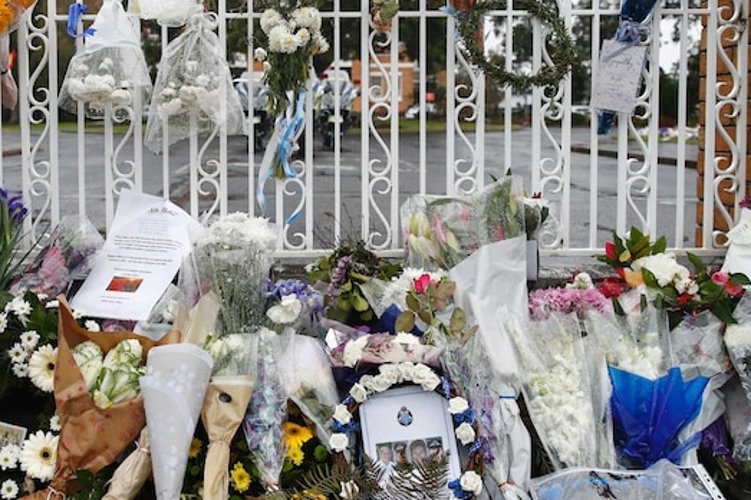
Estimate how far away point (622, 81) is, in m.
4.398
